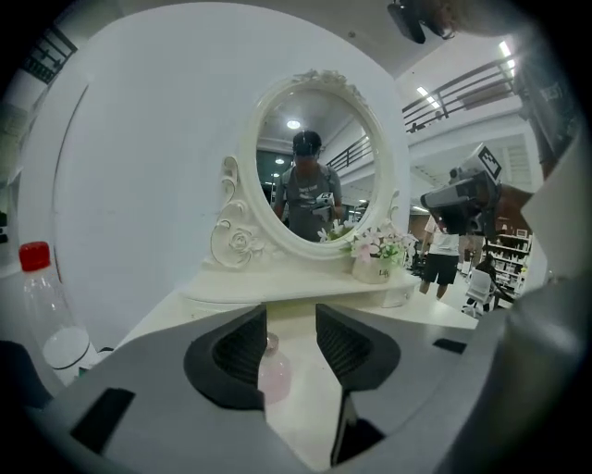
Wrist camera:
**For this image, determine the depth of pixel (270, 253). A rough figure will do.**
About 39 centimetres.

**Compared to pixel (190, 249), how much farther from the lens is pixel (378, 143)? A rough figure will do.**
About 10 centimetres.

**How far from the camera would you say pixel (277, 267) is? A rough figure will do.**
About 40 centimetres.

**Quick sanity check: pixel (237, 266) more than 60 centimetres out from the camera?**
No.

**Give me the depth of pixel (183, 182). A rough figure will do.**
About 32 centimetres.

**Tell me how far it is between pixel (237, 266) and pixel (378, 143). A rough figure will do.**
About 68 centimetres.

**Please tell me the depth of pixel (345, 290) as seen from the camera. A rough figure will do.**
About 34 centimetres.

